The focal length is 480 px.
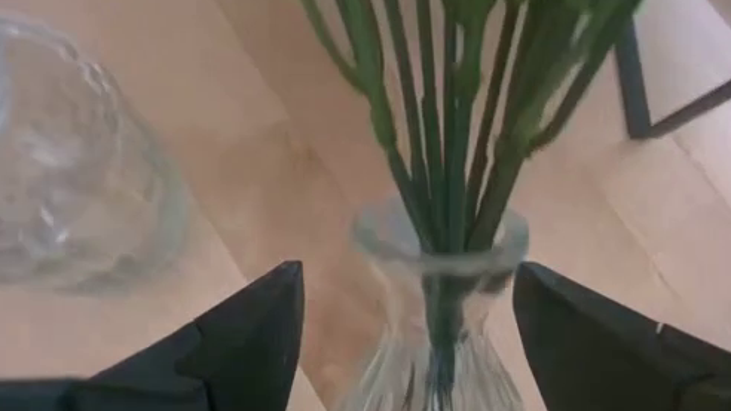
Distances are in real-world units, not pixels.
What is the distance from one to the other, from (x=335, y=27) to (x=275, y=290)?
0.478 feet

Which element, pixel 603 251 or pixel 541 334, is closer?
pixel 541 334

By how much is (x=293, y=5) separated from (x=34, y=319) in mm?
153

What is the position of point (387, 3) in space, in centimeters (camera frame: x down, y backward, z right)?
(-8.6, -20.6, 0.9)

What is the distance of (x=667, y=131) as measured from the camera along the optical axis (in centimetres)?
20.8

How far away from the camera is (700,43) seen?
0.235 meters

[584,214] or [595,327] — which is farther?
[584,214]

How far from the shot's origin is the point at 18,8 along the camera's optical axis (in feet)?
0.596

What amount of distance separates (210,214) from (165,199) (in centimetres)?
1.7

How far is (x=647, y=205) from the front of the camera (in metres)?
0.210

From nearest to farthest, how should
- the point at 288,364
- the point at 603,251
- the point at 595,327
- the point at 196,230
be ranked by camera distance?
the point at 595,327 < the point at 288,364 < the point at 196,230 < the point at 603,251

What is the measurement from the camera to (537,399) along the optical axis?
7.29 inches

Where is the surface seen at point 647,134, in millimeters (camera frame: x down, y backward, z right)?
(-32, -214, 125)

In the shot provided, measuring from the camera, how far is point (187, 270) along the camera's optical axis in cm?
17.0

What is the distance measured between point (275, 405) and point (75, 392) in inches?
2.33

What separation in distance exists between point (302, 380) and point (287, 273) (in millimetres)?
85

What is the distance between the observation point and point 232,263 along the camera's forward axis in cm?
17.4

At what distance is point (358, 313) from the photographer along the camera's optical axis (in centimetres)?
17.7

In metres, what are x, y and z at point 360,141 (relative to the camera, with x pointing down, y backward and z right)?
(-0.025, -0.193, -0.002)

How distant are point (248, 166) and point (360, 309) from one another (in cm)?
6.8

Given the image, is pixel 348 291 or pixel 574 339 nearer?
pixel 574 339

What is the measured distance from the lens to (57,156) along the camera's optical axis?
9.5 cm

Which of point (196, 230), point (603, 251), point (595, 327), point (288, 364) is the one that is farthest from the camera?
point (603, 251)
